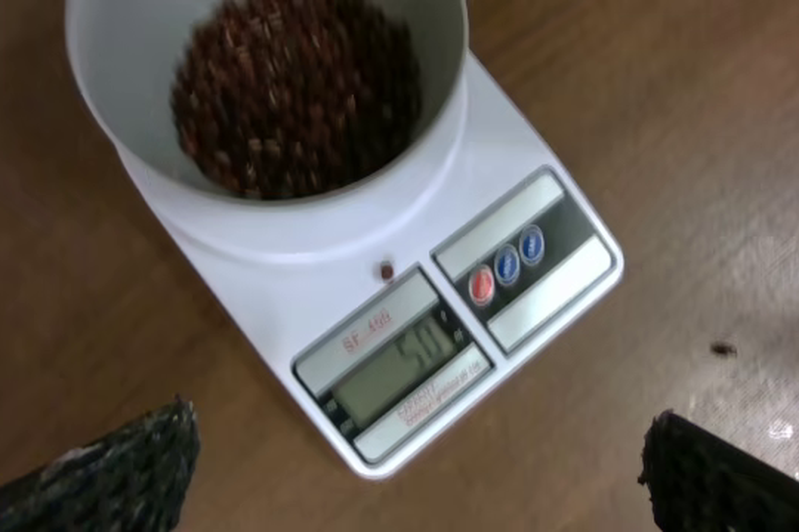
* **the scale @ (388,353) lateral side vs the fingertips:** left
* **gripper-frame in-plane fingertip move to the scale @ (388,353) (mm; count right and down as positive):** -17, 49
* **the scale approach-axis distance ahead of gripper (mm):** 94
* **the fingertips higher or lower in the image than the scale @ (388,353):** lower
